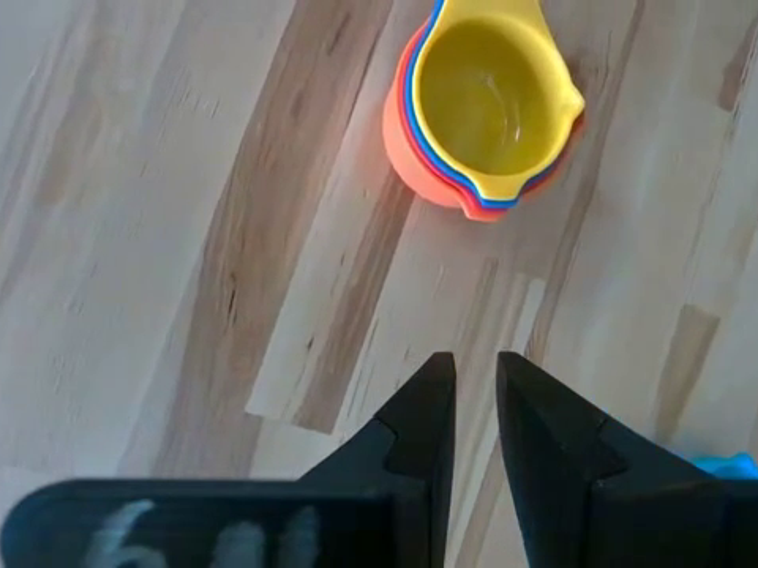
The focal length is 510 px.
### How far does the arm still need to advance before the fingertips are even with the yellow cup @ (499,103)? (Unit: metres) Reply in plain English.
Only counting the approach direction, the yellow cup @ (499,103) is forward of the fingertip plane by 0.172 metres.

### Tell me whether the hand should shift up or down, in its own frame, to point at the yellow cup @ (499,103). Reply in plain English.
In the tool frame, the vertical direction toward the yellow cup @ (499,103) is up.

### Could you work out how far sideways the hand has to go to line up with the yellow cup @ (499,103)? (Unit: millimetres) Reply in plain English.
Seen from the wrist camera, the yellow cup @ (499,103) is offset from the fingertips by 21 millimetres to the right.

